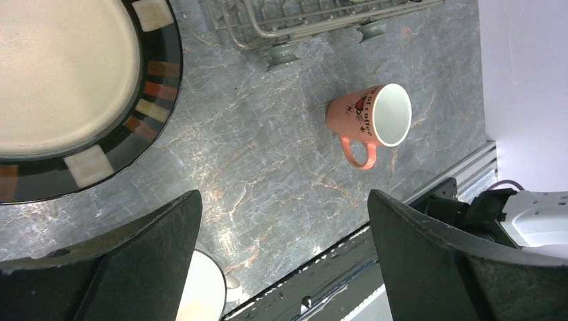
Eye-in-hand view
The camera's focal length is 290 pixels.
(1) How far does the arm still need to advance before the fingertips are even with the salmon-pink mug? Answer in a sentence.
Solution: The salmon-pink mug is 15.0 centimetres ahead.
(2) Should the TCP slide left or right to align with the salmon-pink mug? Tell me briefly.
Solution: Looks like right.
